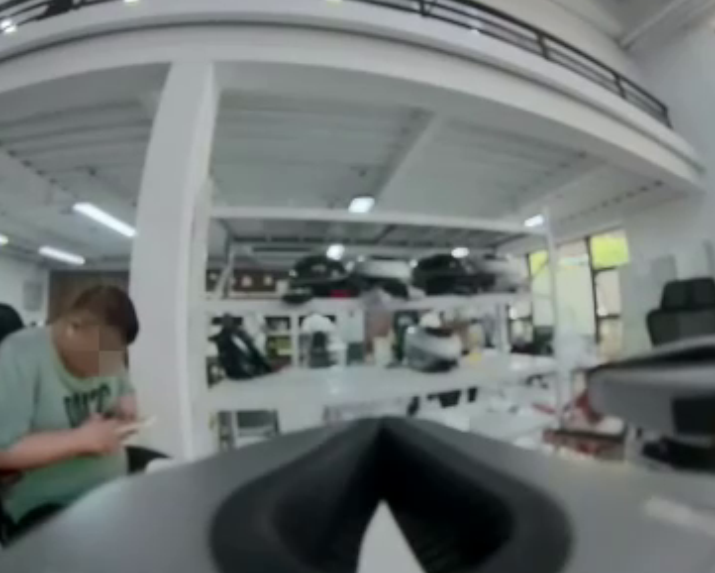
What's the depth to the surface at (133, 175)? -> 2.62 meters
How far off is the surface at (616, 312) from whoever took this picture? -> 3.95 meters
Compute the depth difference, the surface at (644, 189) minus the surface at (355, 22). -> 1.79 meters
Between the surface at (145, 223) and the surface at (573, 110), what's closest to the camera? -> The surface at (145, 223)
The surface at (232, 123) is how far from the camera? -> 2.04 meters
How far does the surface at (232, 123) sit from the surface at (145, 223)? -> 1.38 meters
